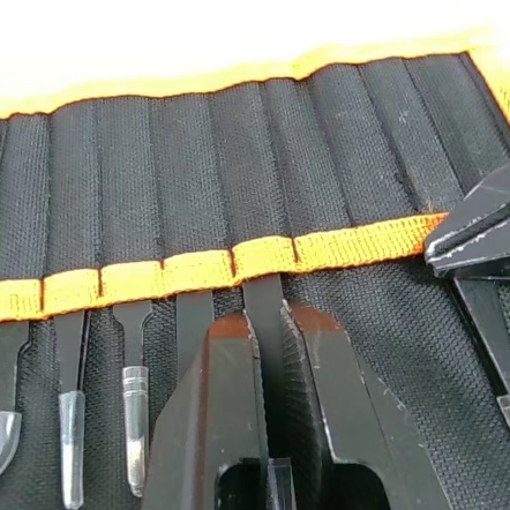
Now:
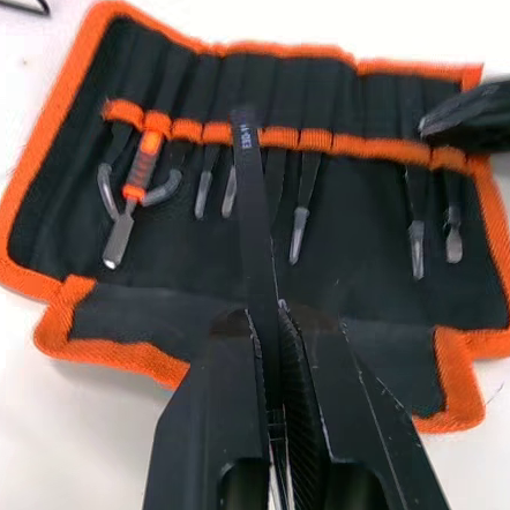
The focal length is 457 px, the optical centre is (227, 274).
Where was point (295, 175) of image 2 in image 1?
hidden
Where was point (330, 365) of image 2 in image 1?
on the gripper
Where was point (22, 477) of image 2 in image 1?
out of view
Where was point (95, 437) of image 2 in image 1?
out of view
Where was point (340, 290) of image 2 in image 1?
out of view
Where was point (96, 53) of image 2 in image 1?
out of view
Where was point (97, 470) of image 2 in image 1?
out of view
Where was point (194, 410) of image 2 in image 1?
on the gripper
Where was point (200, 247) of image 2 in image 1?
out of view
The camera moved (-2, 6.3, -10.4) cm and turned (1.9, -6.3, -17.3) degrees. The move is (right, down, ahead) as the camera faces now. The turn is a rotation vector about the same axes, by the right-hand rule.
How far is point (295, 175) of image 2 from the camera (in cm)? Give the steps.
Match in image 1: hidden, so can't triangulate
Depth by eye ≈ 21.3 cm
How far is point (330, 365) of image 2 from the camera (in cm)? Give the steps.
Match in image 1: it moves with the camera, so can't triangulate
Depth by eye ≈ 7.0 cm
